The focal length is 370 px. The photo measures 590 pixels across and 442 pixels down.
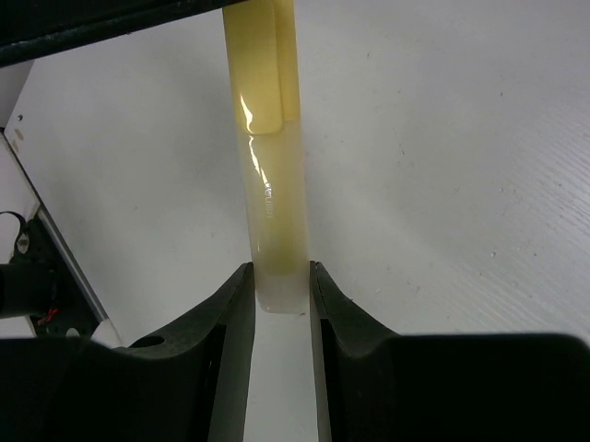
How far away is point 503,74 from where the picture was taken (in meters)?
0.221

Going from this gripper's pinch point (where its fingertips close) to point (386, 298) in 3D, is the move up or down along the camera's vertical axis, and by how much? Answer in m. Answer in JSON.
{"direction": "down", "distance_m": 0.032}

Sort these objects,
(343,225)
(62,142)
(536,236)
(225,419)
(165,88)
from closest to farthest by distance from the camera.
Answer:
(225,419) → (536,236) → (343,225) → (165,88) → (62,142)

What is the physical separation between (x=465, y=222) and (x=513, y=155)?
48 mm

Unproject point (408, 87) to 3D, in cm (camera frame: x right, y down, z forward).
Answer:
(7.7, -9.4, 25.0)

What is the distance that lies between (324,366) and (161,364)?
0.036 meters

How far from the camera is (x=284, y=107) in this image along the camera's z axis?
0.396 ft

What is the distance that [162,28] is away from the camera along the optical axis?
382mm

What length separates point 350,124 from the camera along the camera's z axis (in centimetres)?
27.0

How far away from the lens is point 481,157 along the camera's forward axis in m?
0.225

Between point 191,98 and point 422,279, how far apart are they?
10.61 inches

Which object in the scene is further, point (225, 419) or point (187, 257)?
point (187, 257)

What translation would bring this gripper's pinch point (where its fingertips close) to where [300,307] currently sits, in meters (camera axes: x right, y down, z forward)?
(0.007, 0.015, 0.000)

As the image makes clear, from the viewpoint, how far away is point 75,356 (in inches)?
1.32

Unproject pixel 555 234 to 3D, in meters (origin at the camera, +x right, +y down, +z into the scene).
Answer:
(0.146, 0.006, 0.204)

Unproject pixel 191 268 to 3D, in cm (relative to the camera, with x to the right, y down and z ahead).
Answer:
(-9.8, 4.2, 34.0)

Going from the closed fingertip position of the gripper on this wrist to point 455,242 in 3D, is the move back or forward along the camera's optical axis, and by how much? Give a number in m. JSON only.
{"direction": "forward", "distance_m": 0.080}

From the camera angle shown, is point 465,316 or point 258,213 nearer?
point 258,213

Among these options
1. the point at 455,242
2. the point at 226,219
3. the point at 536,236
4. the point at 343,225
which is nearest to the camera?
the point at 536,236

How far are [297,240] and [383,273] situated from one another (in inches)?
5.10

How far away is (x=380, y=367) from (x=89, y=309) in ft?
1.457

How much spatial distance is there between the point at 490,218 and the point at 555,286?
50 millimetres

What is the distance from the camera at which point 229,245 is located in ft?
1.048

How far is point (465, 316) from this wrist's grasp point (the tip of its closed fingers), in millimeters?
138

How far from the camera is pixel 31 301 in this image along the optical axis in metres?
0.407

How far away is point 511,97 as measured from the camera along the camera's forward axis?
219mm

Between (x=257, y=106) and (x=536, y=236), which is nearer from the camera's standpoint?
(x=257, y=106)
